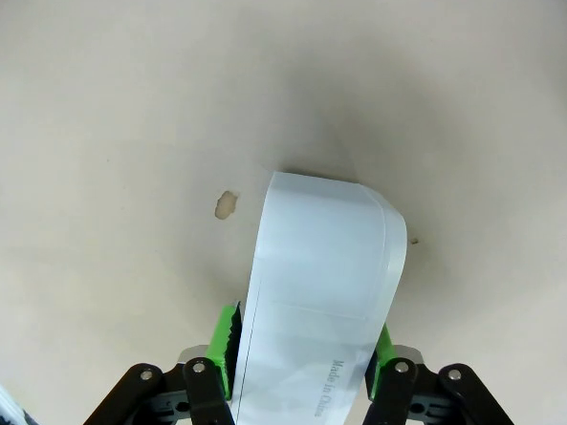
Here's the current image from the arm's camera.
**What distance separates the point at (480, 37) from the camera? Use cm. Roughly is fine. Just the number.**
14

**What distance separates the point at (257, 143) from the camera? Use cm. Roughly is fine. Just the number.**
16

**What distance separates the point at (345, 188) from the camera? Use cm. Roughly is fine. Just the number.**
13

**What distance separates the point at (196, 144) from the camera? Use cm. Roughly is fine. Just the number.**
17

